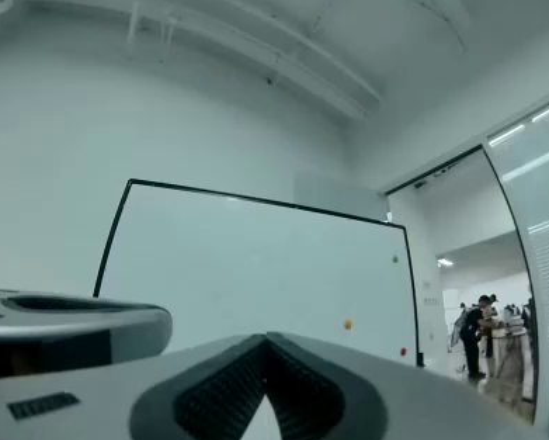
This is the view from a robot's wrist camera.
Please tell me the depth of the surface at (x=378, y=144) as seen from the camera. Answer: About 1.92 m.
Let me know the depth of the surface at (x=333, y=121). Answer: About 2.30 m.
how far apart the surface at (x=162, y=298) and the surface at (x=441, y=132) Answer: About 2.07 m.
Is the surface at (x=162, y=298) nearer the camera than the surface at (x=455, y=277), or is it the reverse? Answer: The surface at (x=162, y=298).
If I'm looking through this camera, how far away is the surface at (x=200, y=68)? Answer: About 1.53 m.
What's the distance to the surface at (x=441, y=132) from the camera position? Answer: About 1.37 m.
